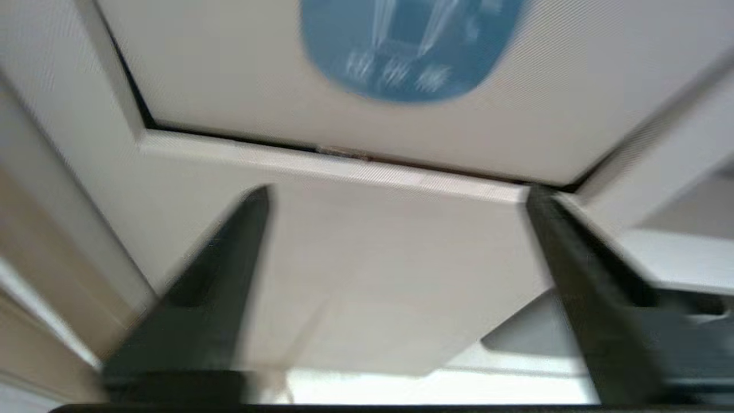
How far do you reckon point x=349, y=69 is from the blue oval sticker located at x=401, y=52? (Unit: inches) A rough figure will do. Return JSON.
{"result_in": 1}

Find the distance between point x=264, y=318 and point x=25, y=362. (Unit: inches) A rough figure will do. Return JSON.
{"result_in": 9}

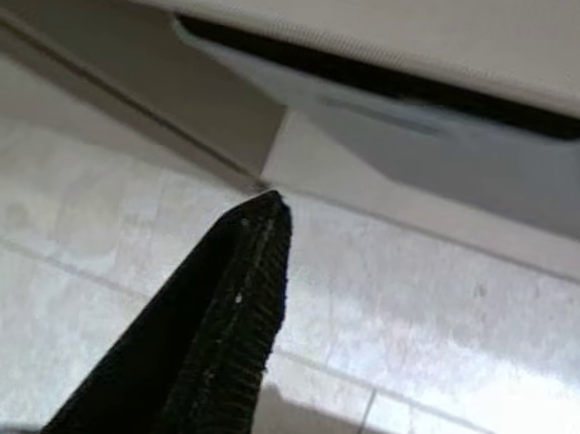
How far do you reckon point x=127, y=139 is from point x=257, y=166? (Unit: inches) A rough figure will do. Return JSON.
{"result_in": 5}

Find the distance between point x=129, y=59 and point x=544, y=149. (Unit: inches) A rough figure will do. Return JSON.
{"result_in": 12}

